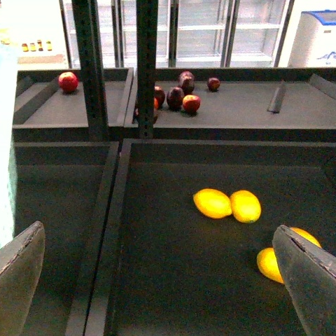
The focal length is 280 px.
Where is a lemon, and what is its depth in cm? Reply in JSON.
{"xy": [247, 205], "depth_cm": 64.2}
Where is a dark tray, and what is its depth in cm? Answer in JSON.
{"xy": [192, 294], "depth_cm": 51.0}
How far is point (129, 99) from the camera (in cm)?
127.2
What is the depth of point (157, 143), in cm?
84.6
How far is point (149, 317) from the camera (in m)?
0.47
